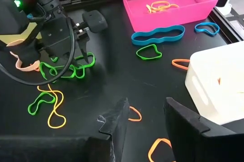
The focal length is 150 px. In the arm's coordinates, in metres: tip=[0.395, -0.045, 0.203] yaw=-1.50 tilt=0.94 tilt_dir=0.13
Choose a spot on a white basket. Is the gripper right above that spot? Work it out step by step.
White basket: pixel (235, 85)
Spot straight below the gripper: (148, 148)
Offset right in the image: about 0.196 m
Offset up in the image: about 0.121 m
Image right, in the arm's axes = (cos(yaw), sin(yaw)) = (cos(-1.50), sin(-1.50)) = (0.071, -0.997)
Image up, in the arm's axes = (-sin(yaw), cos(yaw)) = (0.997, 0.071)
Move = offset right * image right + offset up * image up = 0.196 * (0.071, -0.997) + 0.121 * (0.997, 0.071) = (0.135, -0.187) m
Goal = tip + move = (0.395, -0.045) + (0.135, -0.187) = (0.530, -0.232) m
Distance to move = sqrt(0.135^2 + (-0.187)^2) = 0.231 m
Lined up (within 0.02 m)? 0.231 >= 0.02, so no
